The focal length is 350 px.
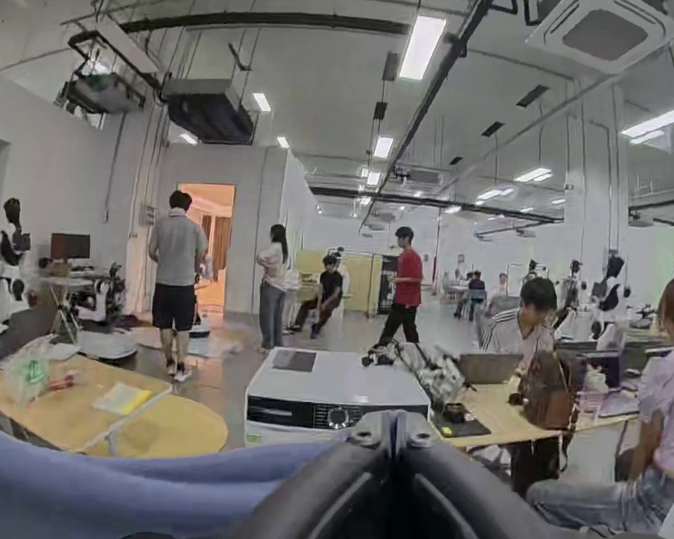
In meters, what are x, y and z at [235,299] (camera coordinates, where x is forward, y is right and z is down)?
(5.960, -1.756, 0.520)

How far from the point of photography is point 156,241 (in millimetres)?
3056

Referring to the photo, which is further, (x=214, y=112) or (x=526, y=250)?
(x=526, y=250)

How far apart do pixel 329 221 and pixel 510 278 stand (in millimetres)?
4109

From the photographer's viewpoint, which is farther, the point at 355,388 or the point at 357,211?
the point at 357,211

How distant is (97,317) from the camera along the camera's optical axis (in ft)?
10.066

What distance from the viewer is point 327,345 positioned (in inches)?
198.49

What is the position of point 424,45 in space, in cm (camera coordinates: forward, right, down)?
(293.7, 78.6, -220.4)

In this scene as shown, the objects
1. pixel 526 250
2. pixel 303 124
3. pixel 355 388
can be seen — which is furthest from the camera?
pixel 303 124

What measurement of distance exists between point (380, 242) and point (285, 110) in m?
3.637

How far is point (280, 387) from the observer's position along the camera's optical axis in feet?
3.663

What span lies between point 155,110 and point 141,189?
1.376 meters

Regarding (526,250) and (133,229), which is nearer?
(133,229)

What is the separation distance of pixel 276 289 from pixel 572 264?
13.353 feet

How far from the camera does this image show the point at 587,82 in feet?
15.865

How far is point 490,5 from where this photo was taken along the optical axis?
2.351 m

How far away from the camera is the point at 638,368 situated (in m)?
1.305

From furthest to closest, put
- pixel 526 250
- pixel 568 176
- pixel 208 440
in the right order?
pixel 526 250 > pixel 568 176 > pixel 208 440

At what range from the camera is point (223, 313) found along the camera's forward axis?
6.064 meters

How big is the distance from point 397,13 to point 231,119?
2872mm

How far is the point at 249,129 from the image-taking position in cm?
580.4

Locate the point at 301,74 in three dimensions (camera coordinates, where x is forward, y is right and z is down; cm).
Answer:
(639.8, -80.8, -387.1)

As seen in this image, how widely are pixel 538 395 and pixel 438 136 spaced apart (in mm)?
8124
